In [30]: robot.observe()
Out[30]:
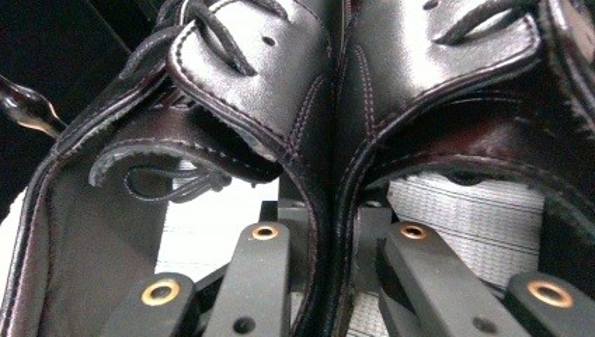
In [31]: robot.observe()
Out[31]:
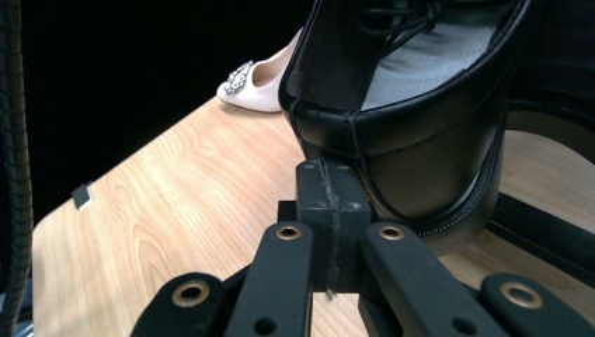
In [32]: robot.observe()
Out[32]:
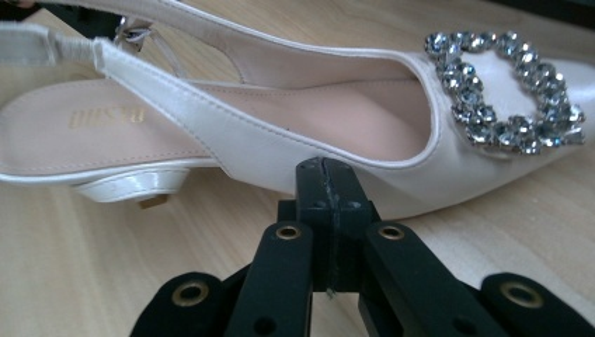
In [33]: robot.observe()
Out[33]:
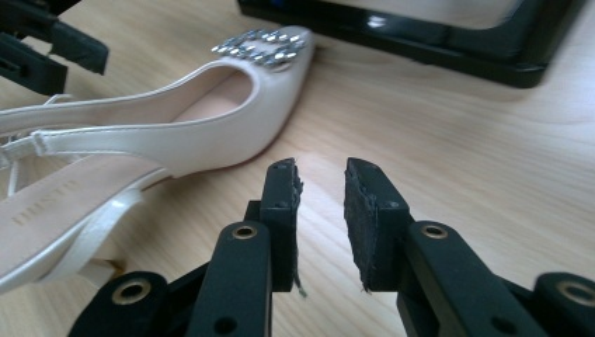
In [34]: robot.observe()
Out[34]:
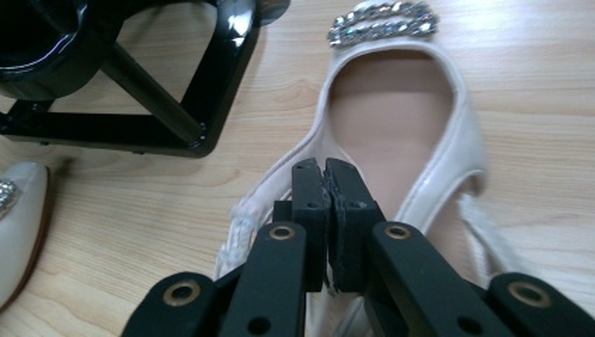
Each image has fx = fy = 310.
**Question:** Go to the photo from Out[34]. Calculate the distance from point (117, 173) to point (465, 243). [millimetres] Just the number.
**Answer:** 247

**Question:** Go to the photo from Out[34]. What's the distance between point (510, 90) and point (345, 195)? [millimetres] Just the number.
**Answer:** 146

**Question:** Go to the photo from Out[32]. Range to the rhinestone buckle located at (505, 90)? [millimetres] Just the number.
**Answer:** 102

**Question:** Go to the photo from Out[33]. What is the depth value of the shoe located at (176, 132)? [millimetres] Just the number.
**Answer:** 145

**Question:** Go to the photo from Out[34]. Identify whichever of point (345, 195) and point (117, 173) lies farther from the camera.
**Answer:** point (117, 173)

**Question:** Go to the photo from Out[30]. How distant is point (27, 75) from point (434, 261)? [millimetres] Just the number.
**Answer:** 1316

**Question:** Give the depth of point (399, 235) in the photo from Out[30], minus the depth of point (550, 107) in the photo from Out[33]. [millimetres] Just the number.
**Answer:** -97

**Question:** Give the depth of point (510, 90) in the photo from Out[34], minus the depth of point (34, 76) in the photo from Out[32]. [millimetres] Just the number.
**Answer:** -108

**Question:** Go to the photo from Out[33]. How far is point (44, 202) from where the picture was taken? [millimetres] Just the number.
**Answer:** 140

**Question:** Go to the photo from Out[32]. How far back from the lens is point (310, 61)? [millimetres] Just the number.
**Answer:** 125

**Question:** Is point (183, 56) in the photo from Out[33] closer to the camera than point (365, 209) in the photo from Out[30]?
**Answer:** No.

